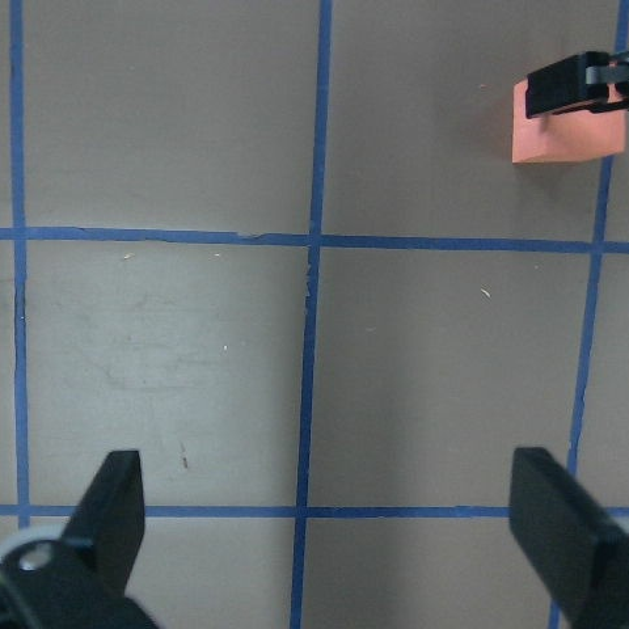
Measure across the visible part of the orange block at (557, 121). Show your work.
Real size ≈ 8.0 cm
Edge pixels: (514, 121), (625, 121)
Size in the image = 625 - 514 = 111 px
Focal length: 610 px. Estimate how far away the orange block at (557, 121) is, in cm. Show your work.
Distance from the camera = focal length × real size / size in the image = 610 × 8.0 / 111 = 44.0 cm
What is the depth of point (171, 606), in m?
0.55
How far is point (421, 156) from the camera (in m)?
0.50
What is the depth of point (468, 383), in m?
0.53
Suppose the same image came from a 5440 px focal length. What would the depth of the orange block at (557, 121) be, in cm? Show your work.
Distance from the camera = focal length × real size / size in the image = 5440 × 8.0 / 111 = 392.1 cm
